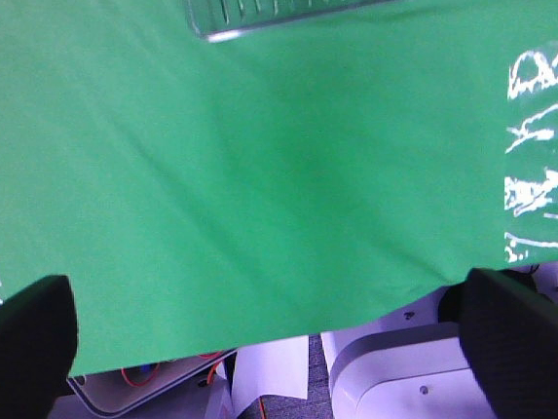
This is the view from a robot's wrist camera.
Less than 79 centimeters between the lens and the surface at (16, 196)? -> yes
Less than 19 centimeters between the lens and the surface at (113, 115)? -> no
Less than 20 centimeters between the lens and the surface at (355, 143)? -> no
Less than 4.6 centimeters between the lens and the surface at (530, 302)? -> no
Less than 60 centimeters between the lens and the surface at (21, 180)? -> yes
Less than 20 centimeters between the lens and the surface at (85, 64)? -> no
